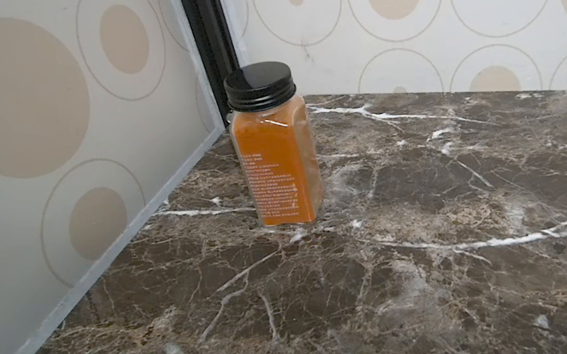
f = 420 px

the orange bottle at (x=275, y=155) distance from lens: 11.1 inches
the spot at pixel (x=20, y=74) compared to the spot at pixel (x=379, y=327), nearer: the spot at pixel (x=379, y=327)
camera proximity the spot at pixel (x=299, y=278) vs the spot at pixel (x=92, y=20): the spot at pixel (x=299, y=278)
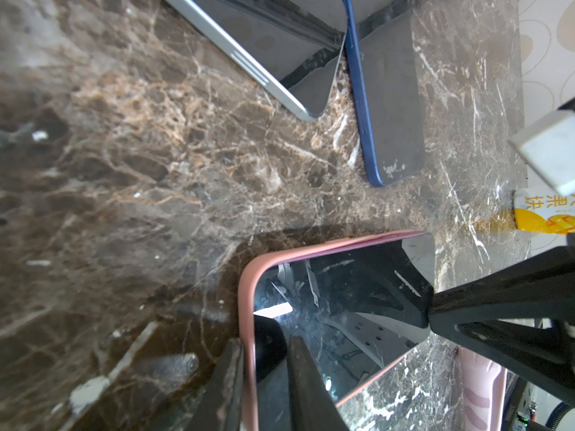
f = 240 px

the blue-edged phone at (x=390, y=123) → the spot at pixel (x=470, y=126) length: 7.6 inches
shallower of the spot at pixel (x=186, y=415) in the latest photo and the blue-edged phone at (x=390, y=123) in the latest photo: the spot at pixel (x=186, y=415) in the latest photo
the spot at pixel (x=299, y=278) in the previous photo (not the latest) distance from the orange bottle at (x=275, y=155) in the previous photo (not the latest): 3.0 inches
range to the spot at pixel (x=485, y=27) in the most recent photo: 13.3 inches
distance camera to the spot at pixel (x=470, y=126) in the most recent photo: 11.5 inches
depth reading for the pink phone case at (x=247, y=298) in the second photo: 3.5 inches
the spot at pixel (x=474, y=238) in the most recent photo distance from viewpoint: 11.5 inches
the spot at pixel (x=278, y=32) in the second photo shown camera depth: 4.2 inches
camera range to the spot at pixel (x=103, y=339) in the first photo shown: 11.4 inches
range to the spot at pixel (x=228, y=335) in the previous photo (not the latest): 10.3 inches
